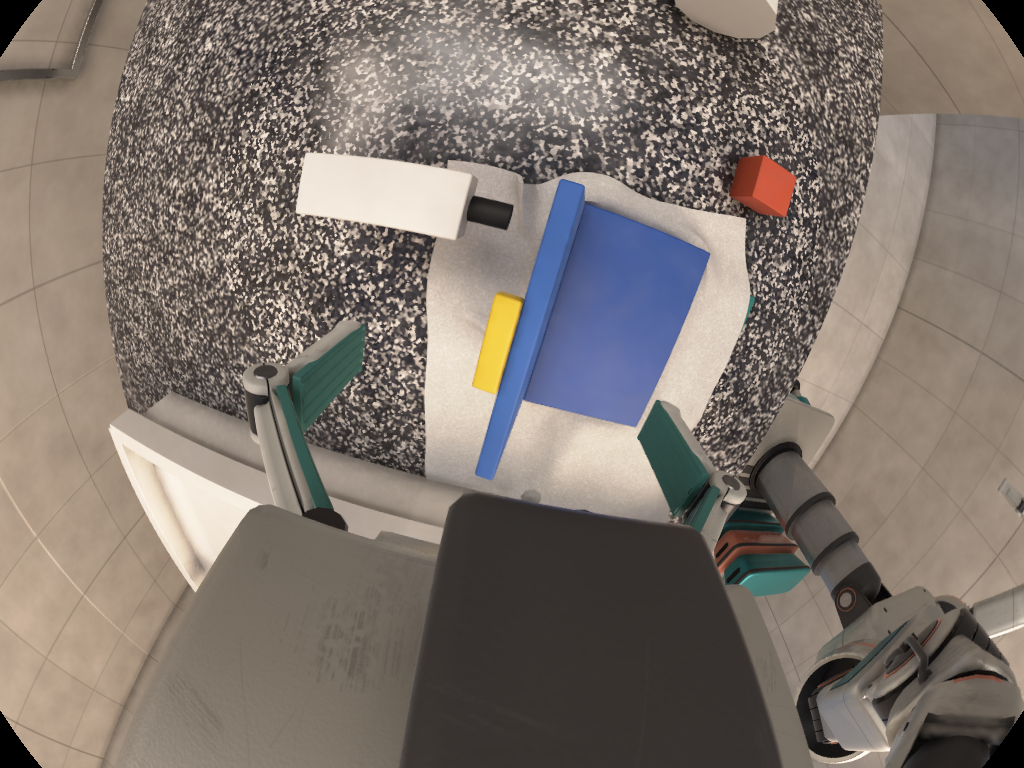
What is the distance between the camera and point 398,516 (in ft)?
1.387

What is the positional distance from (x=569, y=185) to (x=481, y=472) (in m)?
0.192

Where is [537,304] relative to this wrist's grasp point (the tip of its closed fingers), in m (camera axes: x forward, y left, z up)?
(0.024, -0.015, 0.043)

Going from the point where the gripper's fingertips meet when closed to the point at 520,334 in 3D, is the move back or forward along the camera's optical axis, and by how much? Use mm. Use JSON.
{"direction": "forward", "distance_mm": 33}

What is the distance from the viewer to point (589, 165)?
0.316 m

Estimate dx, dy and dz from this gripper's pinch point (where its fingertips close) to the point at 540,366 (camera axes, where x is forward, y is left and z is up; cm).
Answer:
(18.0, -2.8, 1.7)

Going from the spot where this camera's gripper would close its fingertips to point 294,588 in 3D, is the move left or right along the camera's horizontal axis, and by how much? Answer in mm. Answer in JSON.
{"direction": "left", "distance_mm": 28}

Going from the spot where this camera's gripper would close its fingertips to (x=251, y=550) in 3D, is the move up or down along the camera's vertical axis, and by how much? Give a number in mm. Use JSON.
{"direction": "down", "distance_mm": 24}

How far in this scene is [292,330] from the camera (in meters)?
0.402

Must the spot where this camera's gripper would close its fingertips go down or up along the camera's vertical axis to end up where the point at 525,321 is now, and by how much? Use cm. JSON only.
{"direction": "up", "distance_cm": 3.5}

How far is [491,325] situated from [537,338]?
0.088 feet

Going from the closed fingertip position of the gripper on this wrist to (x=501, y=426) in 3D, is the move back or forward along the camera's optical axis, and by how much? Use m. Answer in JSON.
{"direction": "forward", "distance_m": 0.060}

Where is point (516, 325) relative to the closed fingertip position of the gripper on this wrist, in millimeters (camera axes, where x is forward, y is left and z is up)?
(32, -3, 33)

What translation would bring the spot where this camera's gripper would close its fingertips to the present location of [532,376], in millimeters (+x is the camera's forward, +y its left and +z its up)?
(185, -21, 7)

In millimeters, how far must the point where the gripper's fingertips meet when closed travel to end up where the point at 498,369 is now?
41

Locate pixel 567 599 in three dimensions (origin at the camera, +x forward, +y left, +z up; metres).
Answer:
(0.027, -0.005, -0.018)

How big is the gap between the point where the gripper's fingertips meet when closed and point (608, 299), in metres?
0.189

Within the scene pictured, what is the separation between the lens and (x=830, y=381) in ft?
4.388

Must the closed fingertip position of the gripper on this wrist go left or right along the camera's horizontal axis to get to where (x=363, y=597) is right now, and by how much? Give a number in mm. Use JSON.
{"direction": "left", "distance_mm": 19}

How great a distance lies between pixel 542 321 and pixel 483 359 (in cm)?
4.1
